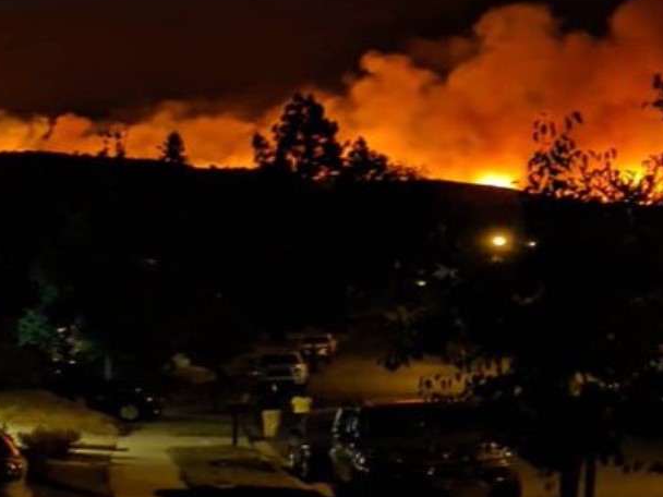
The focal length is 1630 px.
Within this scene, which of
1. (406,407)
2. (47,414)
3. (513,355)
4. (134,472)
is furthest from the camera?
(47,414)

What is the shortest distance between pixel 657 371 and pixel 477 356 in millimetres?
1289

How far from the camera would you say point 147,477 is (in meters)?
28.5

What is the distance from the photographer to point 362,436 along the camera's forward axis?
24397 millimetres

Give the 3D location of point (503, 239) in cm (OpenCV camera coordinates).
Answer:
(123, -7, 1165)

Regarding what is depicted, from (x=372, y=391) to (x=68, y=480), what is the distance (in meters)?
37.4

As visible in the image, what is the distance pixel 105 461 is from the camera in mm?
31462

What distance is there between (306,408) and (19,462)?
20521 mm

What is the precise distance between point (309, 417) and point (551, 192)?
1885 centimetres

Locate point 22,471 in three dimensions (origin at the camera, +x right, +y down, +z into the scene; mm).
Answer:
(-3354, 2420, 17707)

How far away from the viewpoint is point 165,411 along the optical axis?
53.1 meters

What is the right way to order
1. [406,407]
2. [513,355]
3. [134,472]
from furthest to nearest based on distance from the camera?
1. [134,472]
2. [406,407]
3. [513,355]

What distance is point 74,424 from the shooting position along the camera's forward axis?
128 ft

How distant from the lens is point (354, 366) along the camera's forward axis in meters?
76.5

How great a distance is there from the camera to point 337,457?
25.6 metres

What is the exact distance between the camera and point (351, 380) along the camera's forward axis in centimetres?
6901

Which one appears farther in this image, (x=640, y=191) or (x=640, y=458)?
(x=640, y=458)

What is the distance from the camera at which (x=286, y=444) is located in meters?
37.9

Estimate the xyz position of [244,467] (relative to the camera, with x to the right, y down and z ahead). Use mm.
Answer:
(-1652, 4167, 31094)

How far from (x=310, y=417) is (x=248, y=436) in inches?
427

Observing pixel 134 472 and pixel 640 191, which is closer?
pixel 640 191

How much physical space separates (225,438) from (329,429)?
39.1ft

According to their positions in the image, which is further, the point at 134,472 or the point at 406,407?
the point at 134,472
